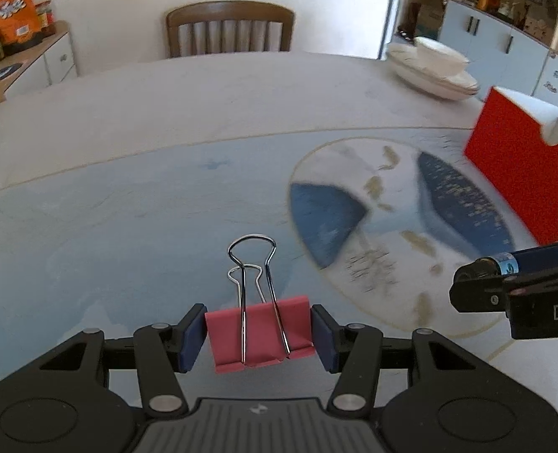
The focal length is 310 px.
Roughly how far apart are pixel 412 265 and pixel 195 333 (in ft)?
0.602

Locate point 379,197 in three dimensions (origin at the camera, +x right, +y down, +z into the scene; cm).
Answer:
(9.4, -2.7, 28.4)

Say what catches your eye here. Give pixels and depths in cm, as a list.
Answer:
- bottle [512, 259]: 16.9 cm
- pink binder clip [258, 336]: 13.6 cm
- bowl [433, 68]: 48.3 cm
- table [219, 95]: 39.5 cm
- wooden chair [230, 28]: 97.9 cm

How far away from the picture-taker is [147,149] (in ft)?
0.993

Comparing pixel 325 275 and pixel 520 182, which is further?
pixel 520 182

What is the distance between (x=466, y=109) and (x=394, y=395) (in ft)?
1.799

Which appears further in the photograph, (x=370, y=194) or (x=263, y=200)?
(x=370, y=194)

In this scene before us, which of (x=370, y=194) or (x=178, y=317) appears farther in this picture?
(x=370, y=194)

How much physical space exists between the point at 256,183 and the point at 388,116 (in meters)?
0.244

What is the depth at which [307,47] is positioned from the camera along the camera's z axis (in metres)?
1.158

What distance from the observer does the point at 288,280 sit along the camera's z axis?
21.5 cm

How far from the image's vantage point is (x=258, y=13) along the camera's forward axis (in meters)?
0.918

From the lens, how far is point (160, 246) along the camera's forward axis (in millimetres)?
223

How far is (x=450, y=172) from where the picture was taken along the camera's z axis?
333 millimetres

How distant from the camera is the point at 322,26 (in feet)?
3.603

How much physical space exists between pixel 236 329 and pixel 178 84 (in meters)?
0.402

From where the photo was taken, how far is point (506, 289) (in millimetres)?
107

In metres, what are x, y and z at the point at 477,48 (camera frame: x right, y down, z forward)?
(1.510, -1.336, 1.710)
